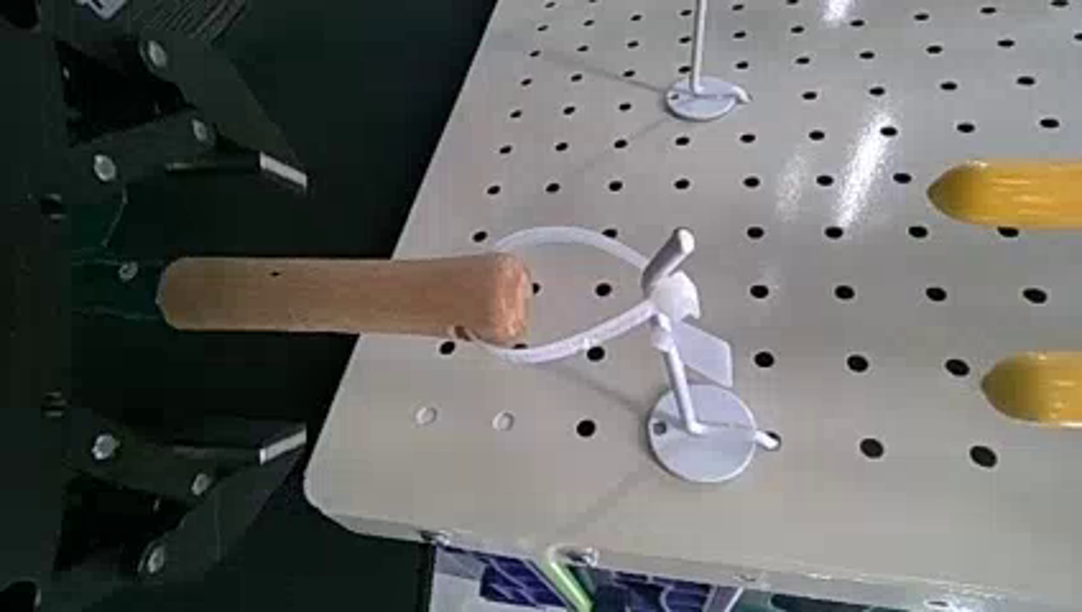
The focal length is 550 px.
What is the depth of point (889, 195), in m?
0.217
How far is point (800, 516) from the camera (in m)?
0.157
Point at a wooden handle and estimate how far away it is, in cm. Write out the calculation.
Pixel: (437, 299)
Opposite edges: (344, 261), (344, 332)
Size in the image = 332 - 261 = 71 px
Real size: about 1.6 cm
Distance = focal length * real size / size in the image = 550 * 1.6 / 71 = 12.4 cm
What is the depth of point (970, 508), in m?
0.151
